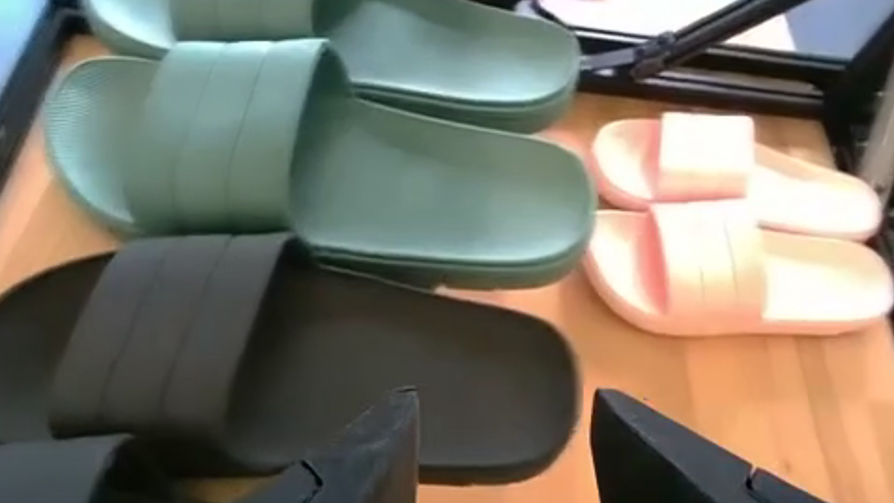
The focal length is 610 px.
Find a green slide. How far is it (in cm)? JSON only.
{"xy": [217, 141], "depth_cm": 23.8}
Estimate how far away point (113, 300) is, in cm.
21.8
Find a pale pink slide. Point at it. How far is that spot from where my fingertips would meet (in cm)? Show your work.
Where the fingertips would meet: at (510, 416), depth ≈ 11.0 cm
Pale pink slide: at (687, 156), depth ≈ 49.1 cm
Ahead = object depth - fingertip depth = 49.1 - 11.0 = 38.1 cm
Right of the fingertips ≈ 17.9 cm
Down from the fingertips ≈ -14.5 cm
Total distance = √(ahead² + right² + down²) = √(38.1² + 17.9² + (-14.5)²) = 44.5 cm
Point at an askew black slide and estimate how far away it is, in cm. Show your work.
Position in the image: (210, 346)
Opposite edges: (257, 474), (264, 236)
Span in the image = √((264 - 257)² + (474 - 236)²) = 238 px
Physical span ≈ 8.7 cm
Depth = focal length · physical span / span in the image = 610 · 8.7 / 238 = 22.3 cm
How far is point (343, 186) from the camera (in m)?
0.28
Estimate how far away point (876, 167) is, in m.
0.57
